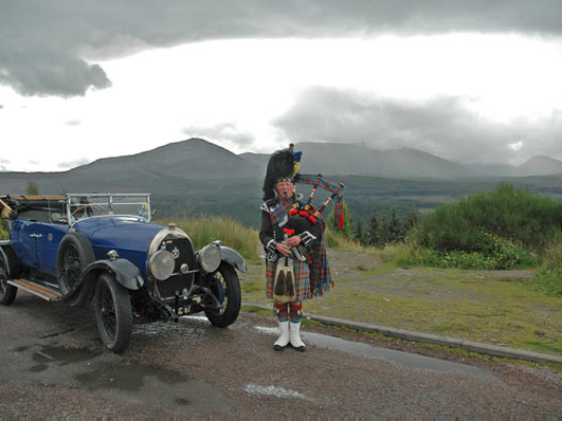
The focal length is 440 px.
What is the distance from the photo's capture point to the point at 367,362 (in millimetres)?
4482

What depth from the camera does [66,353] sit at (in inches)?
186

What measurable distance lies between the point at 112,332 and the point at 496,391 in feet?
13.0

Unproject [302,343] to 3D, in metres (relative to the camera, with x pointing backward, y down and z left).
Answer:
(-4.87, 1.45, -0.23)

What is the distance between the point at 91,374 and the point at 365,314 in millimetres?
3572

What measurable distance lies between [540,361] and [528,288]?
406 centimetres

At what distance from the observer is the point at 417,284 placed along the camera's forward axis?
866 cm

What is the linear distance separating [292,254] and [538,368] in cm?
264

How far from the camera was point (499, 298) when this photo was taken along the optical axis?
23.8ft

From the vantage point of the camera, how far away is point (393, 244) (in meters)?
15.4

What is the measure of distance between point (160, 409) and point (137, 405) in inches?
8.7

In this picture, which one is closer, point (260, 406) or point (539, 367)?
point (260, 406)

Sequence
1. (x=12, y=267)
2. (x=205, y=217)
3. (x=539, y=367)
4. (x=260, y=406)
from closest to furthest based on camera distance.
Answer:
(x=260, y=406)
(x=539, y=367)
(x=12, y=267)
(x=205, y=217)

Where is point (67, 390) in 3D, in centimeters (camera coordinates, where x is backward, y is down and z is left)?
(-379, 155, 183)

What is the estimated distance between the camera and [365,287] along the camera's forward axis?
27.5 ft

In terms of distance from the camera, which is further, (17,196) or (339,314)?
(17,196)

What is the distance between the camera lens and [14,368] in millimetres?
4292

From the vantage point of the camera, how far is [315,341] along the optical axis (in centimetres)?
519

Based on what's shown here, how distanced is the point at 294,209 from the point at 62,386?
2.74 meters

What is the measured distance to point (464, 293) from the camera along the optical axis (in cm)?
771

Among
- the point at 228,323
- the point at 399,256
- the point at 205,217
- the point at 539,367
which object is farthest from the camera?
the point at 205,217

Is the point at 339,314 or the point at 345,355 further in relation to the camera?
the point at 339,314

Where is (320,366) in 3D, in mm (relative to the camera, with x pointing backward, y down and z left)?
(-4368, 1532, -384)
